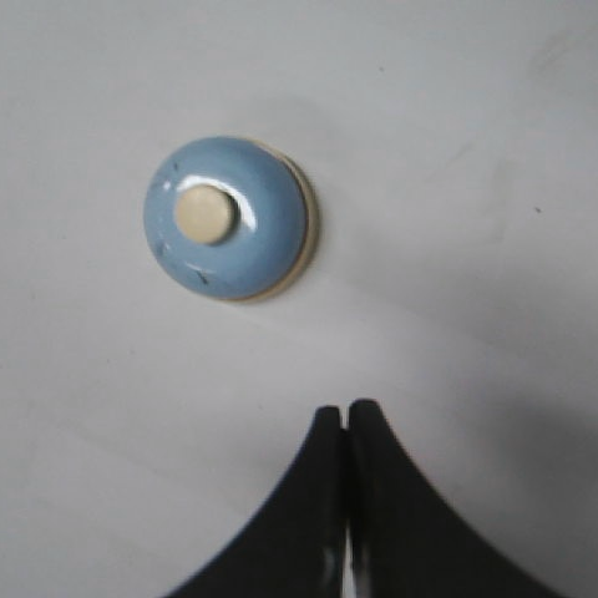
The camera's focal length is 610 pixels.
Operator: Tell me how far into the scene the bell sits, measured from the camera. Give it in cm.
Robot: ~20.4 centimetres
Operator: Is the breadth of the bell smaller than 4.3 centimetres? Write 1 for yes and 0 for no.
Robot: 0
